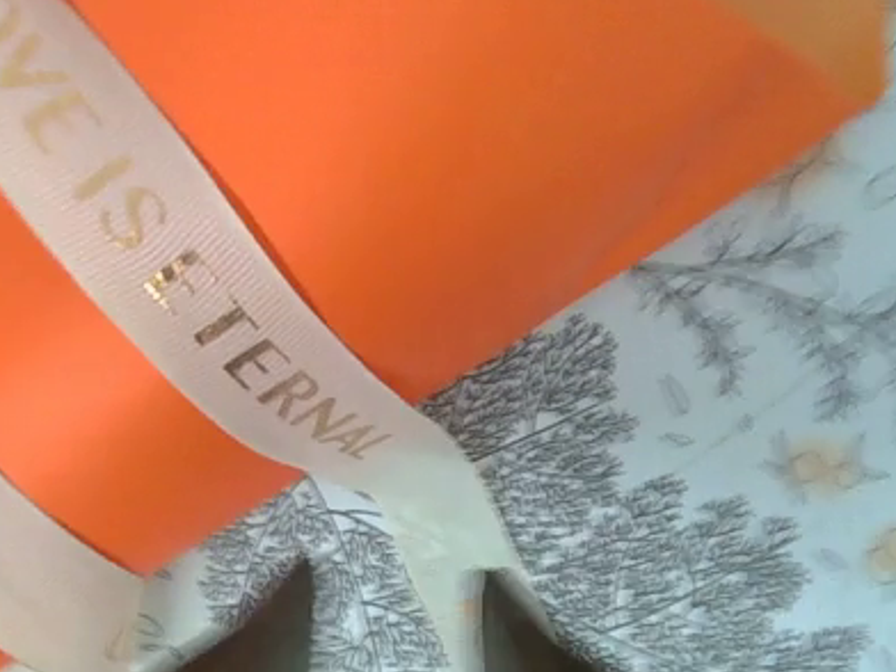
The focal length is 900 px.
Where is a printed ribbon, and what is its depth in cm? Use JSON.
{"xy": [26, 83], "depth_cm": 12.5}
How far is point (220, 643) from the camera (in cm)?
10.5
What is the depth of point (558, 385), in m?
0.19
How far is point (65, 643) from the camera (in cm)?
16.7
